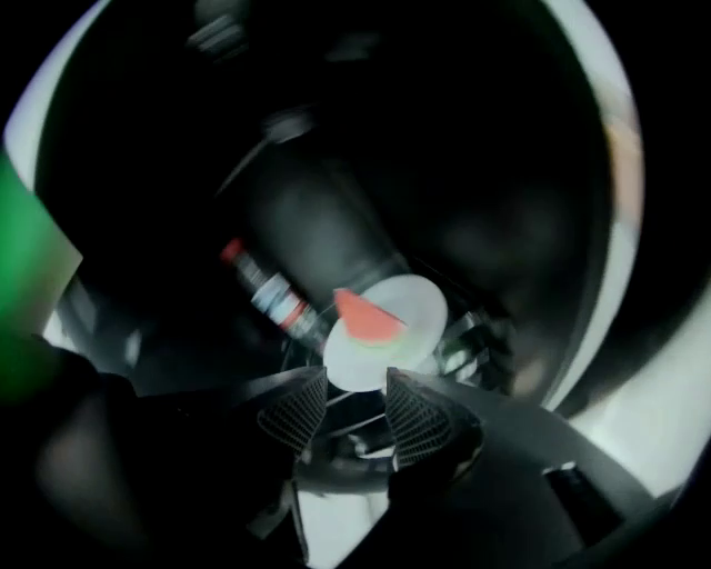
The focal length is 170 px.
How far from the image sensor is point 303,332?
31.1cm

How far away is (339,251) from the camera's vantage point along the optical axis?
0.320m

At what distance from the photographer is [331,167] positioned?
25.9 centimetres

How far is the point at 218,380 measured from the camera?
0.167 meters

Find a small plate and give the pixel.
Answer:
(402, 310)

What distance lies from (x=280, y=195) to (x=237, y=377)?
0.310 meters

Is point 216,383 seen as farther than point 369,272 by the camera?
No

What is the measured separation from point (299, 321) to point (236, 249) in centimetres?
17.5

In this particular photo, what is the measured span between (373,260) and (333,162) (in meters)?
0.197

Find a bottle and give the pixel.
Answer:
[271,291]

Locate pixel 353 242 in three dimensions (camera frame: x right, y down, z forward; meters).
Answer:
(-0.005, -0.081, 0.315)

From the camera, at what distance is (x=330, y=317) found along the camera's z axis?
353 mm

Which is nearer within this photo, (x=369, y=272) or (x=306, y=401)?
(x=306, y=401)

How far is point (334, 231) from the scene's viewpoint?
1.002 ft

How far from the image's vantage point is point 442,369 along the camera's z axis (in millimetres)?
247

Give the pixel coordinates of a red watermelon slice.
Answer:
[364,317]

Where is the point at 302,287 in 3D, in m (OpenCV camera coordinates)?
(-0.111, 0.005, 0.339)

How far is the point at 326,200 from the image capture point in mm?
283

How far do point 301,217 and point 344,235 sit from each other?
0.088m
